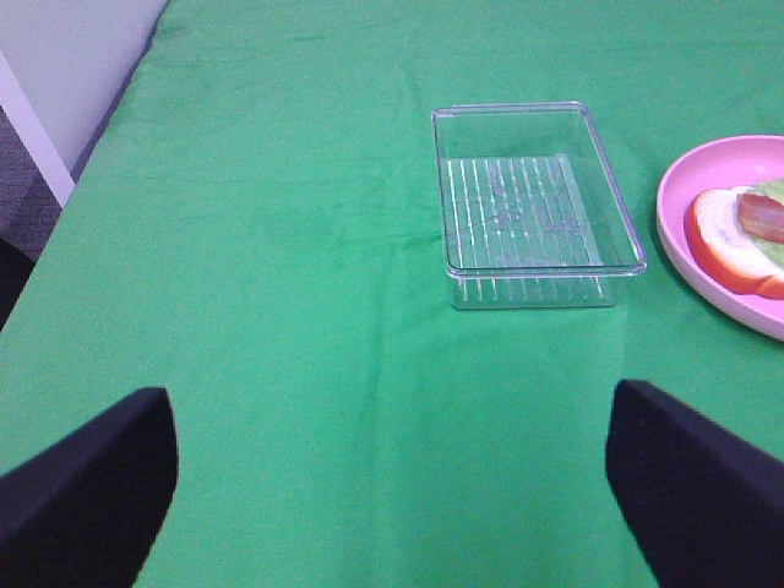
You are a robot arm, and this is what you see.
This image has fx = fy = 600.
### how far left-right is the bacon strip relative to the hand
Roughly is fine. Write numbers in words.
Right two hundred eighty-three millimetres

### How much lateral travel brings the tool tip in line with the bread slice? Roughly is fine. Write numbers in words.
Right two hundred forty-nine millimetres

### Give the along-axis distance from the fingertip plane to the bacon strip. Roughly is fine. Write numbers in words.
Three hundred thirty-five millimetres

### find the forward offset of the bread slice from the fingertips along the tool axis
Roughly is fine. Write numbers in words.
Three hundred fourteen millimetres

